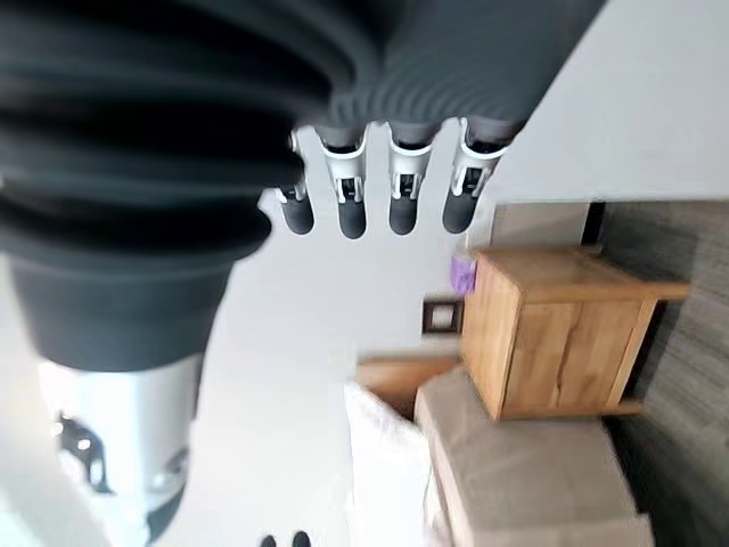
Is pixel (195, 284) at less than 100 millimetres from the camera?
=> yes
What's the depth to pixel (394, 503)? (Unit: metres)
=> 1.152 metres
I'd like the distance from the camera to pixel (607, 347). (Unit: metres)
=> 0.880 metres
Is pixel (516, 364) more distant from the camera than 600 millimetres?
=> yes
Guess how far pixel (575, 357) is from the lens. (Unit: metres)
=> 0.889 metres
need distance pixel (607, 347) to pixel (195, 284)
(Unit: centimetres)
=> 105.4 centimetres
